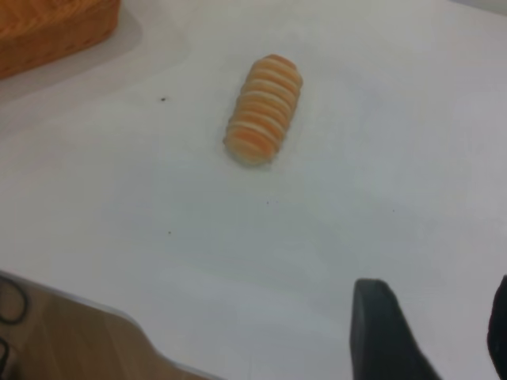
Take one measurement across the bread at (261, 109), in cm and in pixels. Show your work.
Real size ≈ 6.3 cm
Endpoints: (236, 100), (291, 121)
Size in the image = √((291 − 236)² + (121 − 100)²) = 59 px
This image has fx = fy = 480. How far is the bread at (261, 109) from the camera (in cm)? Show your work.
Distance from the camera = focal length × real size ÷ size in the image = 480 × 6.3 ÷ 59 = 51.3 cm
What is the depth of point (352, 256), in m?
0.469
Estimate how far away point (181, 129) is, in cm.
53.4
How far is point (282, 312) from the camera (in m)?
0.434
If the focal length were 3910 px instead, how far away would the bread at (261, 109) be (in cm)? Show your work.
Distance from the camera = focal length × real size ÷ size in the image = 3910 × 6.3 ÷ 59 = 417.5 cm
